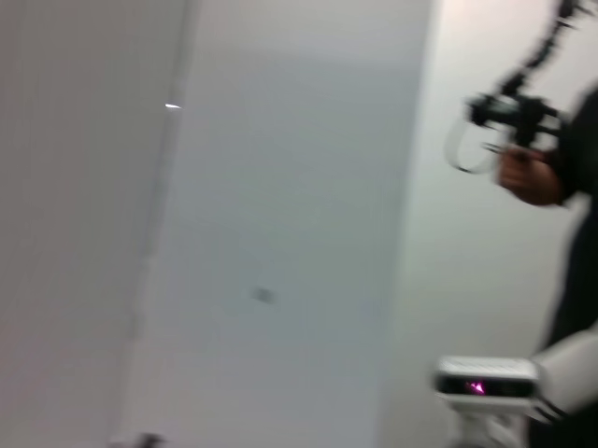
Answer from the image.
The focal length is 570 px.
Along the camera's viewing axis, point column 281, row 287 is 34.8 in out.
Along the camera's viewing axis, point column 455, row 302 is 74.0 in out.
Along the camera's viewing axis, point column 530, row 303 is 72.7 in out.
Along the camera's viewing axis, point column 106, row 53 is 28.9 in out.
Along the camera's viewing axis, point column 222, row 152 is 35.7 in out.
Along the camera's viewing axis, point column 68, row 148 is 27.0 in out.
